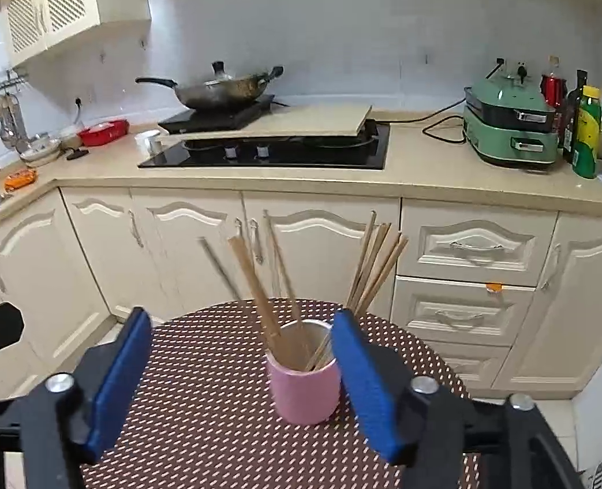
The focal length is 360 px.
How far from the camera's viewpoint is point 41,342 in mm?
1079

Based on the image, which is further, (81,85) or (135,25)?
(81,85)

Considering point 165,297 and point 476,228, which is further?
point 165,297

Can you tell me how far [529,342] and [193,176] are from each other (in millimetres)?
1100

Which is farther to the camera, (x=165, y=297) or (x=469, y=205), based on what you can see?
(x=165, y=297)

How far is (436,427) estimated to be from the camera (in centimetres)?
7.3

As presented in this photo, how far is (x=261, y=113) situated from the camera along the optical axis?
3.699 feet

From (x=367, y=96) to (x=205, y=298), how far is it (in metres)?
0.93

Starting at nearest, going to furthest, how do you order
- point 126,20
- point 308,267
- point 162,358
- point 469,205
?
point 162,358 → point 469,205 → point 308,267 → point 126,20

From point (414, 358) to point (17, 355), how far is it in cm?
132.5

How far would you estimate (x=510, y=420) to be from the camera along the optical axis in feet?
0.24

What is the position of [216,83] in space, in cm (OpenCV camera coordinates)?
(-24.1, -48.5, 96.7)

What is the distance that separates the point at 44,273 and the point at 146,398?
1.01 metres

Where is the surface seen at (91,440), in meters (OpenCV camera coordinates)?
(-0.046, 0.047, 0.063)

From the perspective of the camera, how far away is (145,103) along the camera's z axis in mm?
1474

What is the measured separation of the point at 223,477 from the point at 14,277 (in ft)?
3.68

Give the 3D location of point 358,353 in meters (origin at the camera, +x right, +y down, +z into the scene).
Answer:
(0.019, 0.034, 0.107)

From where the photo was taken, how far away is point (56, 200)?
1116mm

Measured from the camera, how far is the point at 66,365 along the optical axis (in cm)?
121.9

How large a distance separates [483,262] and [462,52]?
739 mm

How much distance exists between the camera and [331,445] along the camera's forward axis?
0.37 meters

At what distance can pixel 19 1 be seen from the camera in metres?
0.96

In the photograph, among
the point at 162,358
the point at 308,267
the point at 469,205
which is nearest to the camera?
the point at 162,358
